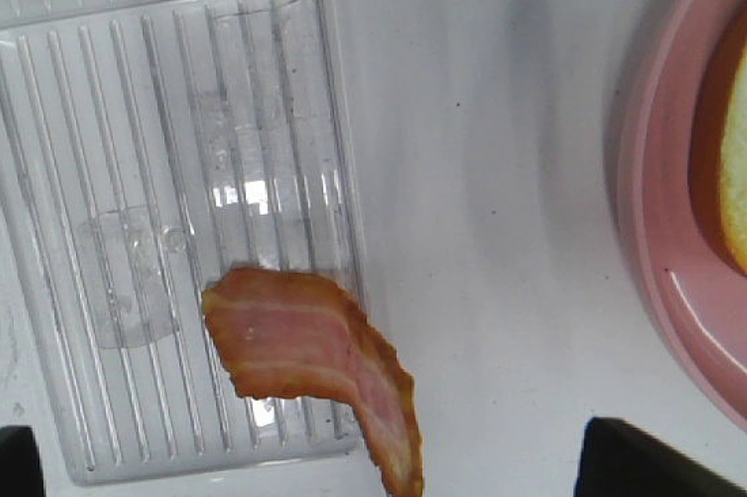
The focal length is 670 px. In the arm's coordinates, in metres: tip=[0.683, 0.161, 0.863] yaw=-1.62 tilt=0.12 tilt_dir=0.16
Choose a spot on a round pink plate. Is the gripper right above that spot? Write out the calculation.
Round pink plate: pixel (694, 292)
Where the gripper would land: (312, 297)
Offset right in the image: about 0.133 m
Offset up in the image: about 0.007 m
Image right, in the arm's axes = (cos(yaw), sin(yaw)) = (cos(-1.62), sin(-1.62)) = (-0.049, -0.999)
Image up, in the arm's axes = (-sin(yaw), cos(yaw)) = (0.999, -0.049)
Move = offset right * image right + offset up * image up = 0.133 * (-0.049, -0.999) + 0.007 * (0.999, -0.049) = (0.000, -0.133) m
Goal = tip + move = (0.683, 0.161) + (0.000, -0.133) = (0.683, 0.028) m
Length of the move = sqrt(0.000^2 + (-0.133)^2) = 0.133 m
Lined up (within 0.02 m)? 0.133 >= 0.02, so no
